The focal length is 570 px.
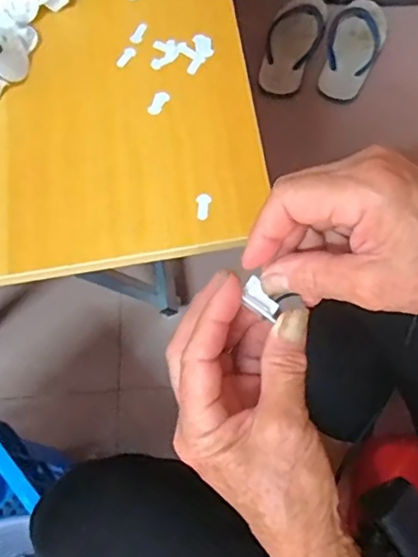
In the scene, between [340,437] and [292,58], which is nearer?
[340,437]

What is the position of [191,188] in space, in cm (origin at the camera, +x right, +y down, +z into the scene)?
(-0.9, -5.5, 34.8)

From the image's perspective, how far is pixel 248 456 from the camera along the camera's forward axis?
27.6 centimetres

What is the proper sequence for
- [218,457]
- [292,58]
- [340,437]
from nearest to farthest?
[218,457], [340,437], [292,58]

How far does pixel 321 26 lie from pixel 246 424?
96.3 centimetres

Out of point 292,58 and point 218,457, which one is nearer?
point 218,457

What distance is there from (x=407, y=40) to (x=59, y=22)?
84.7 centimetres

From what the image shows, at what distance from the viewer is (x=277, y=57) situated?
1.056 meters

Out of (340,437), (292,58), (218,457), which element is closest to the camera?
(218,457)

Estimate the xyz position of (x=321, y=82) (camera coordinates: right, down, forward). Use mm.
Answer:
(210, -360, 1029)

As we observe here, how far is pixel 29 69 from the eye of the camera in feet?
1.283

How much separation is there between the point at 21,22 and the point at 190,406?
29.1 cm

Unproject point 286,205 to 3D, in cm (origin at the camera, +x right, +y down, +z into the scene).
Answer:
(3.7, -3.4, 26.2)

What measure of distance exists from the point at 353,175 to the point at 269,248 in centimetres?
5.7

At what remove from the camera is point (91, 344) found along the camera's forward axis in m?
0.939

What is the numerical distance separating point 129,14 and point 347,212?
25.1 cm

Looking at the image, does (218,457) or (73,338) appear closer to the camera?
(218,457)

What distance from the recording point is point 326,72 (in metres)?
1.036

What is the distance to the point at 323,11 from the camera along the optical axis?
1.075 meters

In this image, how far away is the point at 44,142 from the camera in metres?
0.375

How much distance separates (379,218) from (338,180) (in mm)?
25

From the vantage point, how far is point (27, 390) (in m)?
0.897

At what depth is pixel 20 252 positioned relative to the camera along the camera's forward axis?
0.343 m
